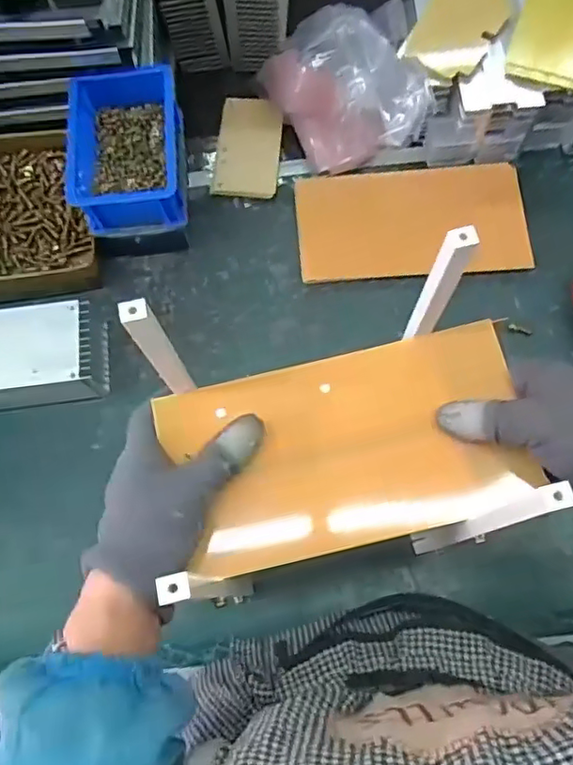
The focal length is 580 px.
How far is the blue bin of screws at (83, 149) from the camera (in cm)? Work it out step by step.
Edges: (126, 71), (126, 235)
Actual span: about 15.6 cm
Span in the image = 235 - 71 = 164 px
Depth = focal length * actual span / span in the image = 580 * 15.6 / 164 = 55.2 cm
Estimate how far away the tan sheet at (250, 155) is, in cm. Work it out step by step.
Edges: (253, 99), (242, 197)
Actual span: about 10.9 cm
Span in the image = sqrt((253 - 242)^2 + (197 - 99)^2) = 99 px
Depth = focal length * actual span / span in the image = 580 * 10.9 / 99 = 63.9 cm
